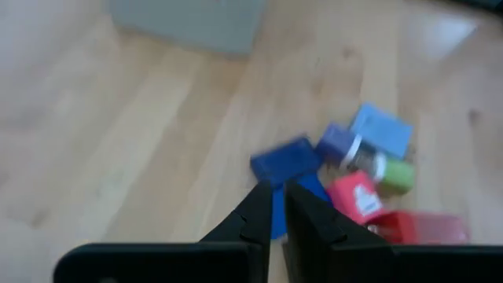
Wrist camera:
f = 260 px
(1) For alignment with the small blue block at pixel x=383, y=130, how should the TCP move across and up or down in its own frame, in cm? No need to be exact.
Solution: Right by 12 cm, then down by 2 cm.
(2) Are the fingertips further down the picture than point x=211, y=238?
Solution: No.
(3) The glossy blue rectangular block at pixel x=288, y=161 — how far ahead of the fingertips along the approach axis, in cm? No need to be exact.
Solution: 12 cm.
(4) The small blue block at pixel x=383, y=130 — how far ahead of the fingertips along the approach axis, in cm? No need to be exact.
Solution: 15 cm.
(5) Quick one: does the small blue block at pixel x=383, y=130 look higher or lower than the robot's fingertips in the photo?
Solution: Higher.
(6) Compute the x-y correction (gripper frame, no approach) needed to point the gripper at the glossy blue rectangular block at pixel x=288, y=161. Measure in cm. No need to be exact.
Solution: Right by 2 cm, then down by 4 cm.
